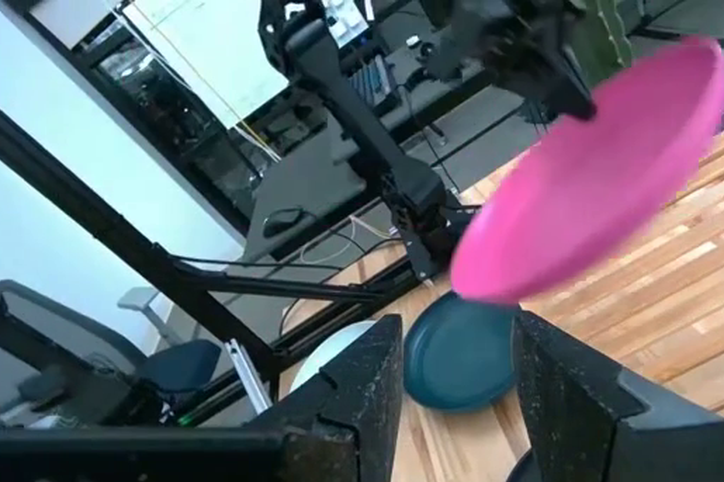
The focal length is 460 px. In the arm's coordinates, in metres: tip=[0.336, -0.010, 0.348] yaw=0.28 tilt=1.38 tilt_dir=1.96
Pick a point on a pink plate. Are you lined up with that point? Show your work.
Pink plate: at (595, 180)
Spot straight below the gripper: below the picture
Gap right in the picture ~ 0.067 m
Gap up in the picture ~ 0.191 m
Picture right, in the arm's axes = (cos(yaw), sin(yaw)) = (cos(0.28), sin(0.28)) = (0.961, 0.276)
Picture up, in the arm's axes = (-sin(yaw), cos(yaw)) = (-0.276, 0.961)
Move = gap right * picture right + gap up * picture up = 0.067 * (0.961, 0.276) + 0.191 * (-0.276, 0.961) = (0.012, 0.202) m
Target = tip + move = (0.336, -0.010) + (0.012, 0.202) = (0.348, 0.192) m
Length of the move = sqrt(0.012**2 + 0.202**2) = 0.202 m
Lined up (within 0.02 m)? 0.202 >= 0.02, so no
